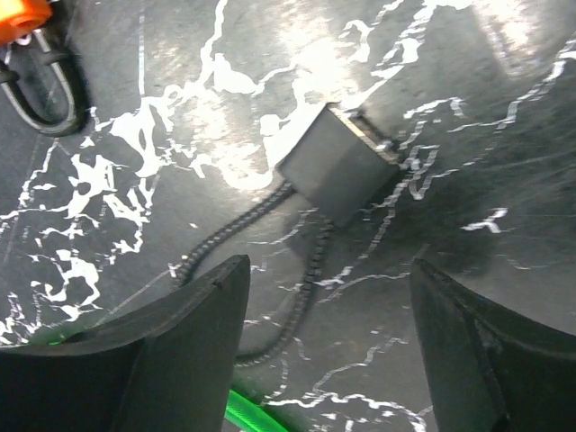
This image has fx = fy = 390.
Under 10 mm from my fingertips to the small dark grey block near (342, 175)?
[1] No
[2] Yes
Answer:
[1]
